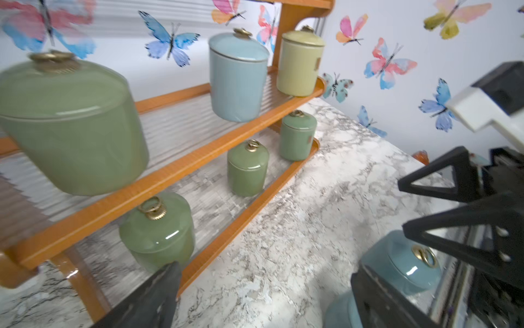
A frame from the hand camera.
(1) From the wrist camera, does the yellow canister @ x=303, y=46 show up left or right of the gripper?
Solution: right
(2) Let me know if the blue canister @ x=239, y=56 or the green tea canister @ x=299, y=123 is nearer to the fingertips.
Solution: blue canister
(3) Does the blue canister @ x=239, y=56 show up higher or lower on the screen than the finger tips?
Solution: higher
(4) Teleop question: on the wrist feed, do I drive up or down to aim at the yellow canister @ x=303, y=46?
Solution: up
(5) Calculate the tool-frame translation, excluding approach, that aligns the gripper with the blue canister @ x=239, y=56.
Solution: 2.9 cm left, then 9.9 cm up
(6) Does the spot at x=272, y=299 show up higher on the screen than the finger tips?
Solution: no
